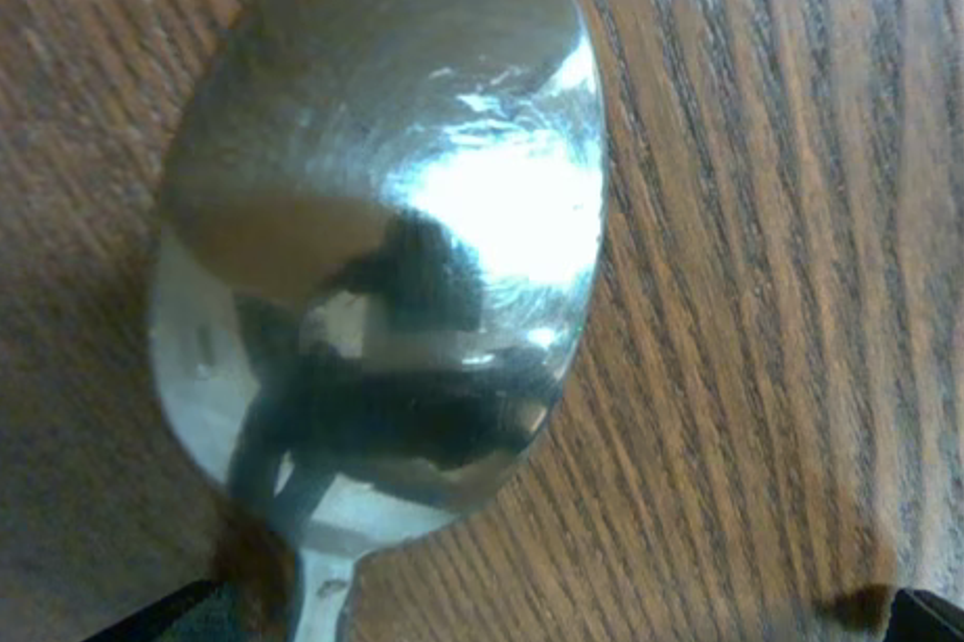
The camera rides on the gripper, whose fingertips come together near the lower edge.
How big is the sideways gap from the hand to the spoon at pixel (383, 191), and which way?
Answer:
17 millimetres to the left
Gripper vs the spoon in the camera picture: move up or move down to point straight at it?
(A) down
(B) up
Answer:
B
